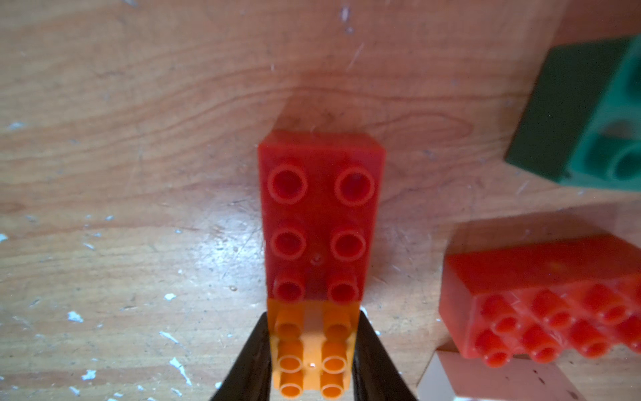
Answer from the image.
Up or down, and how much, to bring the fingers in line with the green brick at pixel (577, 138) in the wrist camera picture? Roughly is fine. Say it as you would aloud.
Up seventy-five millimetres
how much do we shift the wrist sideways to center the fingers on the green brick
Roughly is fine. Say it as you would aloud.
Right sixty-four millimetres
